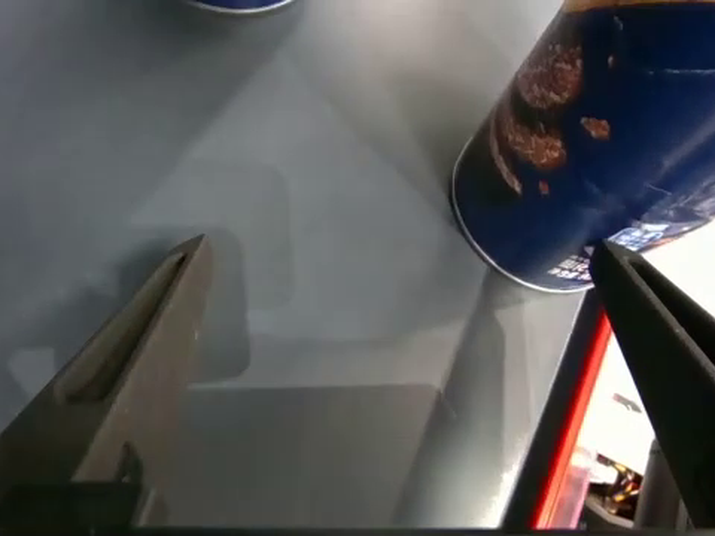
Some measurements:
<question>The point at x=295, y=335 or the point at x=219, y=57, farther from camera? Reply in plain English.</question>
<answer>The point at x=219, y=57 is the farther one.</answer>
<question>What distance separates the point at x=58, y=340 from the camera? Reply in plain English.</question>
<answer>I'd say 125mm.</answer>
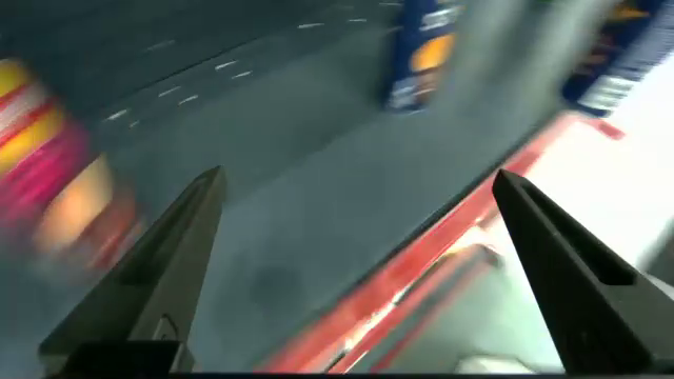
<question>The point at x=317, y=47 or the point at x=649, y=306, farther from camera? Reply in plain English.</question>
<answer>The point at x=317, y=47 is the farther one.</answer>
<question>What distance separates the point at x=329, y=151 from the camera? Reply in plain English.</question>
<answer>I'd say 381mm.</answer>
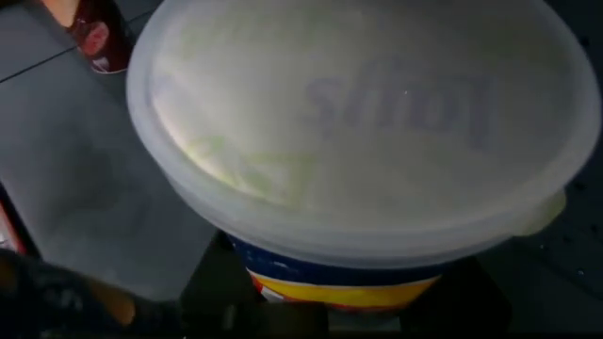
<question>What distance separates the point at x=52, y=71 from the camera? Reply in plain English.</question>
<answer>I'd say 401mm.</answer>
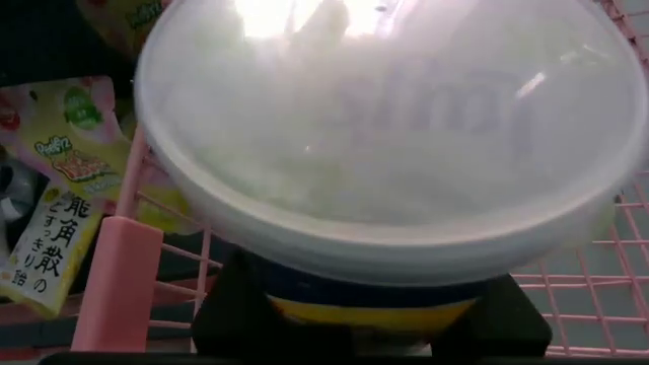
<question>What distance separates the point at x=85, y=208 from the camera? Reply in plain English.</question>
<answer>I'd say 429mm.</answer>
